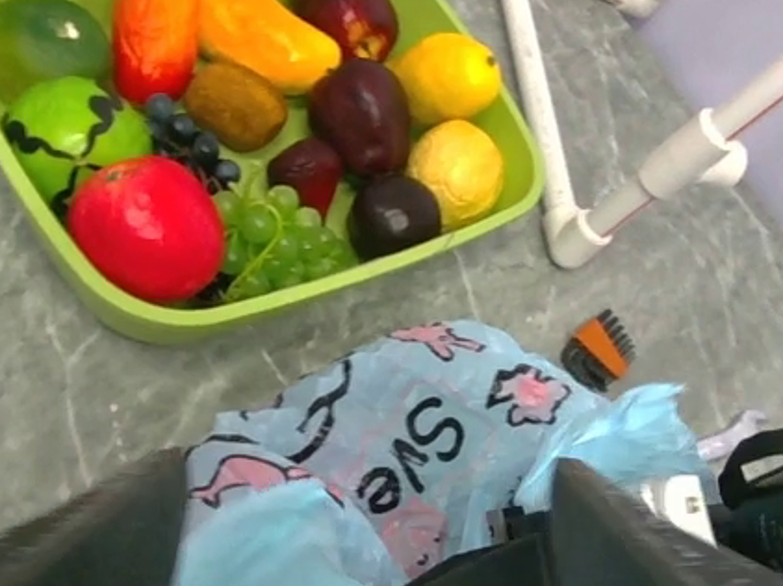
[request] If this photo were printed on thin paper and viewed from the back against a light, which side would the red apple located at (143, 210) be on, left or right?
[A] right
[B] left
[reply] A
[request] Suppose the image is mirrored so that its top and bottom trade places. Is the red apple then on the right or left side?
[A] left
[B] right
[reply] A
[request] Moving your eyes upward from the bottom of the picture, which do you hit first: the green fruit located at (45, 39) or the red apple?
[A] the red apple
[B] the green fruit
[reply] A
